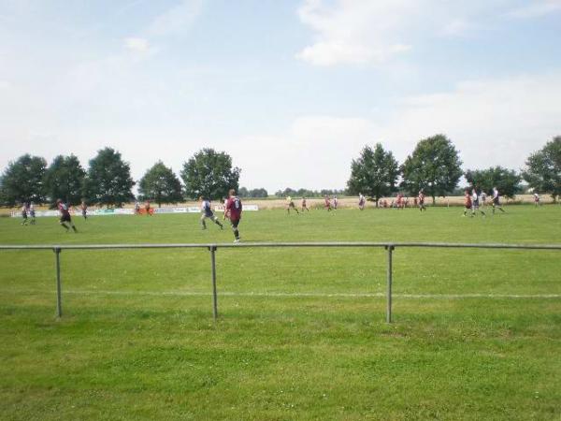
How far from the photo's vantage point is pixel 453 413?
4.14 metres

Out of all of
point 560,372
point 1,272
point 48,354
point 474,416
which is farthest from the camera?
point 1,272

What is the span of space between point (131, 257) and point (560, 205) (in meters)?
65.0

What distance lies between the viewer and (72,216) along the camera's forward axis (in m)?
62.8

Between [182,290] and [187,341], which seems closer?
[187,341]

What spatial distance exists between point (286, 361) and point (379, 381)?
1185 millimetres

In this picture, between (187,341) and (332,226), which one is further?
(332,226)

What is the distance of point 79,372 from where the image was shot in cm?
532

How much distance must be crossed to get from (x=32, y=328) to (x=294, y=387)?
15.5 feet

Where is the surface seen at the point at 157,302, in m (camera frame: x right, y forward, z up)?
(-2.38, 8.55, -1.78)

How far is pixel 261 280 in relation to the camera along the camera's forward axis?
10469 millimetres

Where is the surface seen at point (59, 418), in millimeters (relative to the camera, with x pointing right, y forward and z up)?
(-2110, 4223, -1985)

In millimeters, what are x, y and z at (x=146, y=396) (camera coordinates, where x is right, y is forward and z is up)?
(-1418, 4676, -1961)

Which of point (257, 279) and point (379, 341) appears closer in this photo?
point (379, 341)

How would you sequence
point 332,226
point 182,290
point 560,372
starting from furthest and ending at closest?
point 332,226
point 182,290
point 560,372

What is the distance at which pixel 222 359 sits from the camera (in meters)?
5.61

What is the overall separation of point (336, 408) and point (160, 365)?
2.34 m

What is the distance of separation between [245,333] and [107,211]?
2863 inches

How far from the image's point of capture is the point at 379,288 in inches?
362

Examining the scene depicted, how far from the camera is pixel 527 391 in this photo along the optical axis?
4.53m

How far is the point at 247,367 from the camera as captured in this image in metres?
5.35

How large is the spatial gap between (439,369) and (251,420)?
2354mm

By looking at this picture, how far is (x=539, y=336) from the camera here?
6.12m
